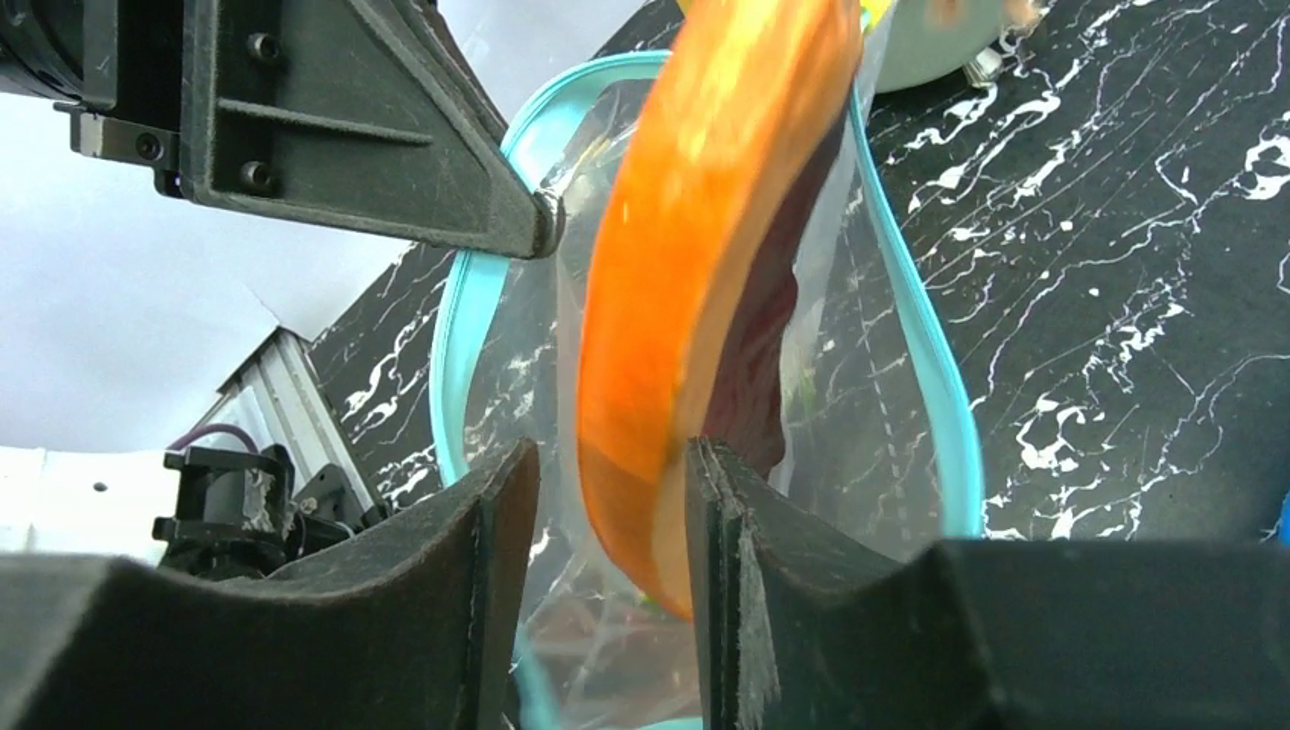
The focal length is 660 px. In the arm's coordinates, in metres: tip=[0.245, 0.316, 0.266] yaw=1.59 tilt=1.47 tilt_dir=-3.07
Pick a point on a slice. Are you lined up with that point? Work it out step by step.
Slice: pixel (702, 228)
Going straight down, the gripper lands at: (609, 447)
Error right in the picture ~ 0.037 m
Error up in the picture ~ 0.020 m
Picture right, in the arm's axes = (cos(yaw), sin(yaw)) = (cos(1.59), sin(1.59)) = (-0.019, 1.000)
Picture up, in the arm's axes = (-sin(yaw), cos(yaw)) = (-1.000, -0.019)
Move = error right * picture right + error up * picture up = 0.037 * (-0.019, 1.000) + 0.020 * (-1.000, -0.019) = (-0.021, 0.037) m
Goal = tip + move = (0.245, 0.316) + (-0.021, 0.037) = (0.224, 0.353) m
Distance to move = sqrt((-0.021)**2 + 0.037**2) = 0.043 m
Lined up (within 0.02 m)? 0.043 >= 0.02, so no
